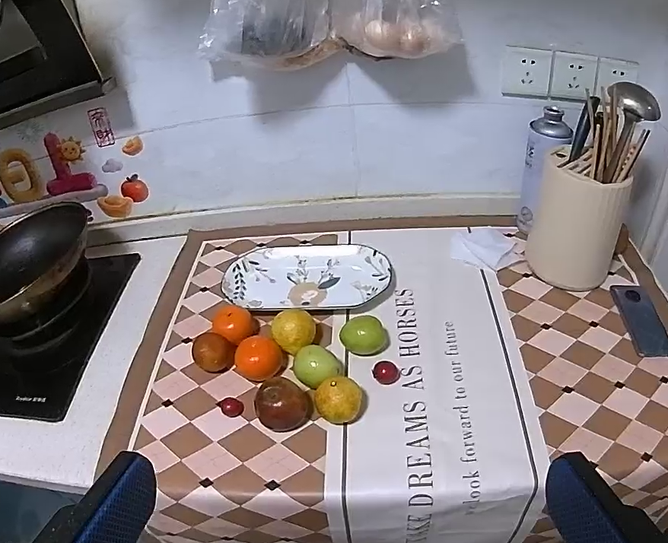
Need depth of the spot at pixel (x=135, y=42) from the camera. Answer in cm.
69.5

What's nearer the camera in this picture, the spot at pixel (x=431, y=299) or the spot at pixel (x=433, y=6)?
spot at pixel (x=433, y=6)

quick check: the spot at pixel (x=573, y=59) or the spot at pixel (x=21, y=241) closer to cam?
spot at pixel (x=573, y=59)

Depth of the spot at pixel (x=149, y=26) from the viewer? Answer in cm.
67.9

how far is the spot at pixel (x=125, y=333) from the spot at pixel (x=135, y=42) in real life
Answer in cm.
50.2

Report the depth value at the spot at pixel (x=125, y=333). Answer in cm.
72.8

